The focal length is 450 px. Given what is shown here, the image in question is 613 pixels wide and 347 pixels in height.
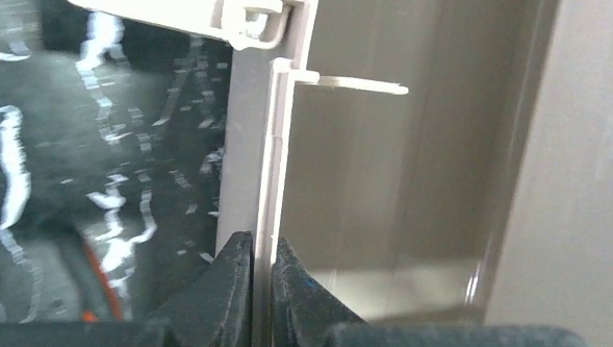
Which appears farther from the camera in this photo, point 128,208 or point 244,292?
point 128,208

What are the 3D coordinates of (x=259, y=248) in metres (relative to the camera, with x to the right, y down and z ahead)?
(-0.013, 0.020, 0.120)

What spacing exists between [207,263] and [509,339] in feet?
0.66

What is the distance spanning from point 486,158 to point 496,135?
0.049ft

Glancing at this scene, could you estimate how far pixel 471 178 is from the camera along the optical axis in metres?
0.29

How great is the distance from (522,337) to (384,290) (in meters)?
0.26

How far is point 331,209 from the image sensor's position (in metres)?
0.26

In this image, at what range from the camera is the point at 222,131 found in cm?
21.4

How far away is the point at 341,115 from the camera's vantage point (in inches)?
9.93

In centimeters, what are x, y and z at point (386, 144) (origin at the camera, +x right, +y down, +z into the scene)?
(4.6, -1.7, 27.1)

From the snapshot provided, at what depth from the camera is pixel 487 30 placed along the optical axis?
269 millimetres

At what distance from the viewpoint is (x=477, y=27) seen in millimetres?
268

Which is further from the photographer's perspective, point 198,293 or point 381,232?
point 381,232

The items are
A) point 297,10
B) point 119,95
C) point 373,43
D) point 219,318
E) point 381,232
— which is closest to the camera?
point 219,318

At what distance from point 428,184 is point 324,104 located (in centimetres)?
8.9

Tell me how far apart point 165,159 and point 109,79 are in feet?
0.14

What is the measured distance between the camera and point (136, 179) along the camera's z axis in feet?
0.64

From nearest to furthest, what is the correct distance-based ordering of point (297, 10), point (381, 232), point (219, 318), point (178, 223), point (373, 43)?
point (219, 318) → point (297, 10) → point (178, 223) → point (373, 43) → point (381, 232)

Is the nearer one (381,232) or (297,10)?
(297,10)

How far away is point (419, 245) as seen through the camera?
0.947ft

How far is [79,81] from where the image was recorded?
0.18m

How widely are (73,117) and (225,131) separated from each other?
0.221ft

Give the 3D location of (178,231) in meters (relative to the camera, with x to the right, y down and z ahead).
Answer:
(-0.062, 0.028, 0.211)
